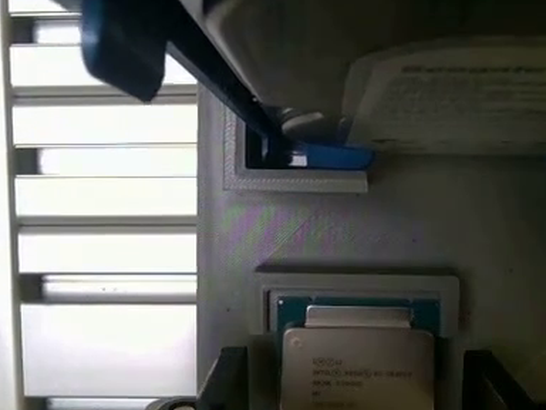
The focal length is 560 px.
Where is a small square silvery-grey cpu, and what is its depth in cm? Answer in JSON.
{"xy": [356, 383], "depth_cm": 15.2}
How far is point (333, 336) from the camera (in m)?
0.153
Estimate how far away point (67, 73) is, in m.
0.172
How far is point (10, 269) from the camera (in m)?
0.176
